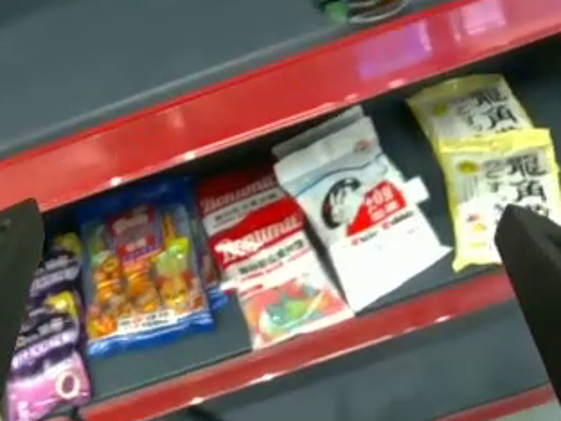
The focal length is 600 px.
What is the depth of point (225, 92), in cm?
36.4
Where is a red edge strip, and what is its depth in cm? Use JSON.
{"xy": [540, 4], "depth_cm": 36.1}
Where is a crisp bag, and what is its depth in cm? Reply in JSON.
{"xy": [340, 175], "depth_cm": 74.6}
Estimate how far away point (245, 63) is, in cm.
36.4
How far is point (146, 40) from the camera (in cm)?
40.1
